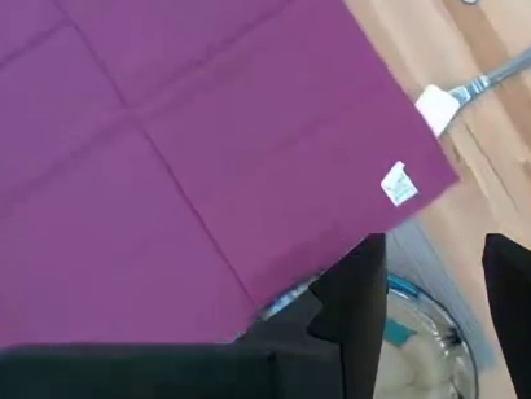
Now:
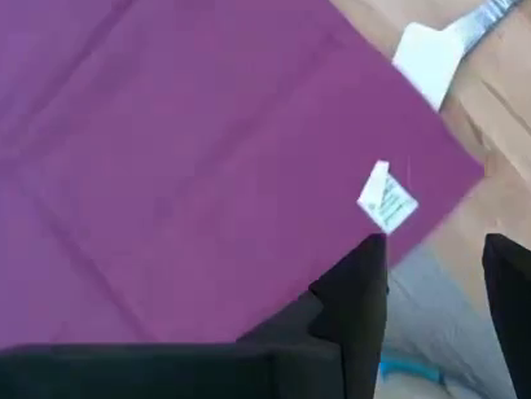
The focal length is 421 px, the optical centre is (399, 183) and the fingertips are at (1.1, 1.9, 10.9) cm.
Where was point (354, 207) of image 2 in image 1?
[377, 187]
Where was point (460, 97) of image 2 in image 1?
[451, 133]
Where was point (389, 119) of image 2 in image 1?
[407, 138]
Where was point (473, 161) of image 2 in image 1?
[454, 171]
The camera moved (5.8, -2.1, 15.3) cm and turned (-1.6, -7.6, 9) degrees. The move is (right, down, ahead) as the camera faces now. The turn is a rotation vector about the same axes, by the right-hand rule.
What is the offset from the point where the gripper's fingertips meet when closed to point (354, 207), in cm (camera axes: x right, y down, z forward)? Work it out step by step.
In image 1: (377, 187)
Lens distortion: small
Corrected for the turn = (377, 187) rotated by (1.6, 7.6, -9) degrees = (433, 174)
Shift in x = 433 - 354 = 79 px
Pixels from centre = 433 - 399 = 34 px
Depth = (focal length * move right - pixels from centre * move ahead) / shift = (421 * 5.8 - 34 * 15.3) / 79 = (2441.8 - 520.2) / 79 = 1921.6 / 79 = 24.3 cm
Right of the camera = (x - centre x) * depth / focal length = (354 - 399) * 24.3 / 421 = -2.6 cm
Down from the camera = (y - centre y) * depth / focal length = (207 - 183) * 24.3 / 421 = 1.4 cm
Offset = (right, down, depth) - fingertips = (-2.6, 1.4, 24.3) - (1.1, 1.9, 10.9) = (-3.7, -0.5, 13.4) cm
Is that point where the fingertips would close? no
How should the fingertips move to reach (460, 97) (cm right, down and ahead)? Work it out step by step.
In image 1: (451, 133)
Lens distortion: small
Corrected for the turn = (451, 133) rotated by (1.6, 7.6, -9) degrees = (499, 107)
Shift in x = 499 - 460 = 39 px
Pixels from centre = 499 - 399 = 100 px
Depth = (focal length * move right - pixels from centre * move ahead) / shift = (421 * 5.8 - 100 * 15.3) / 39 = (2441.8 - 1530) / 39 = 911.8 / 39 = 23.4 cm
Right of the camera = (x - centre x) * depth / focal length = (460 - 399) * 23.4 / 421 = 3.4 cm
Down from the camera = (y - centre y) * depth / focal length = (97 - 183) * 23.4 / 421 = -4.8 cm
Offset = (right, down, depth) - fingertips = (3.4, -4.8, 23.4) - (1.1, 1.9, 10.9) = (2.3, -6.7, 12.5) cm
Is that point where the fingertips would close? no
